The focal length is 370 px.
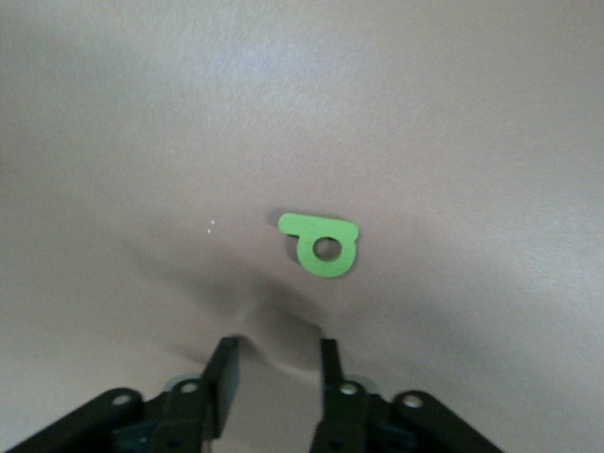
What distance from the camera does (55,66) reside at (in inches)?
5.86

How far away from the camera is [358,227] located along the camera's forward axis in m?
0.15

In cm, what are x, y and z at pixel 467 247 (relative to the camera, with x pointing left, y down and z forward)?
(-7.0, 0.8, 15.6)

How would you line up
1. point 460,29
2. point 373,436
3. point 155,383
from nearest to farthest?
point 373,436 → point 460,29 → point 155,383

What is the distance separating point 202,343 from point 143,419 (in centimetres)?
5.6

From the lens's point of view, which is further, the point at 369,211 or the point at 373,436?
the point at 369,211

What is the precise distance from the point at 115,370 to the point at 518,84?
0.703ft

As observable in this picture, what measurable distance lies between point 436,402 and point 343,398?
28mm

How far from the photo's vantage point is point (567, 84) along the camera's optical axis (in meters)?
0.14

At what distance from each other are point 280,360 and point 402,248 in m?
0.07

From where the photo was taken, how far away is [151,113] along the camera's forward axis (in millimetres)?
151

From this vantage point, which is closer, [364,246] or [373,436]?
[373,436]

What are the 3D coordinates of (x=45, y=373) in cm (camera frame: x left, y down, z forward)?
(12.1, 6.8, 16.9)

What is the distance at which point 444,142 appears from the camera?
0.491ft

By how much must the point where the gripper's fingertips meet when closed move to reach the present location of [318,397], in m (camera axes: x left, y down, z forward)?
(-0.017, 0.018, 0.003)

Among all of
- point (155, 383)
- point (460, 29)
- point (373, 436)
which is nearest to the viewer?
point (373, 436)

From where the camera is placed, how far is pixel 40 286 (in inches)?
6.40

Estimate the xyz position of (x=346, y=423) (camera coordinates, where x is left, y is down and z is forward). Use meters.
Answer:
(-0.011, 0.051, 0.095)

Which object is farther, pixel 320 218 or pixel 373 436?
pixel 320 218

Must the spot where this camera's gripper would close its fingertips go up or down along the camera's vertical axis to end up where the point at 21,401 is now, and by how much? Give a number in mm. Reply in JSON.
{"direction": "down", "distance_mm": 22}

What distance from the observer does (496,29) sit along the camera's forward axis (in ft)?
0.47

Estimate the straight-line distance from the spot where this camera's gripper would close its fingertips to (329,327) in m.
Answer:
0.03

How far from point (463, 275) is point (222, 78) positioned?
131 mm

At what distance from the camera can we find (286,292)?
16.0cm

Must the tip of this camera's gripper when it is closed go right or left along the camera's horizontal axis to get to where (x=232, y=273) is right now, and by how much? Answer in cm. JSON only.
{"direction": "left", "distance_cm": 2.1}

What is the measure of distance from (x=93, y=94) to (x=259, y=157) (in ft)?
0.24

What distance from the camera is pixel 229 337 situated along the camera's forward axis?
0.524ft
